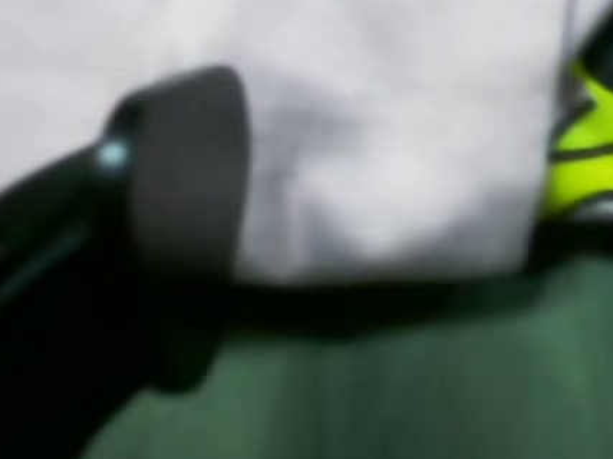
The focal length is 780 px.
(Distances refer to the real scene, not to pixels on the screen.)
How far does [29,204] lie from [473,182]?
0.072 meters

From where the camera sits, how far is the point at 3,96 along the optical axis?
15.3 centimetres

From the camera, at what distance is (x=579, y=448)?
0.448 ft

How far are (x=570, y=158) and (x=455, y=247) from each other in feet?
0.087

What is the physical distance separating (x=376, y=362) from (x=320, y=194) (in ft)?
0.109

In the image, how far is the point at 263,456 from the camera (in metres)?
0.146

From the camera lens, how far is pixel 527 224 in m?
0.131

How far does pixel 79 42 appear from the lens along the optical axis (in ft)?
0.503

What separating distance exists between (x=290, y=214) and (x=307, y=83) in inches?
0.90

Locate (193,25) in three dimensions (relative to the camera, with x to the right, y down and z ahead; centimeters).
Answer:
(-1.9, -3.7, 14.2)

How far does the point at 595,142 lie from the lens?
0.435ft

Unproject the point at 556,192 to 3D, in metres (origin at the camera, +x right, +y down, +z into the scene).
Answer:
(0.045, -0.006, 0.134)

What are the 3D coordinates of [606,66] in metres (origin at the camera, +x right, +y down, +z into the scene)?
(0.055, -0.030, 0.133)

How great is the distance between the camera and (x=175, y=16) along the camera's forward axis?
0.481 feet

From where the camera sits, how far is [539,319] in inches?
5.57

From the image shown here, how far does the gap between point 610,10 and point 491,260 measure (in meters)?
0.051

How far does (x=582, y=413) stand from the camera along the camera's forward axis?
138 millimetres
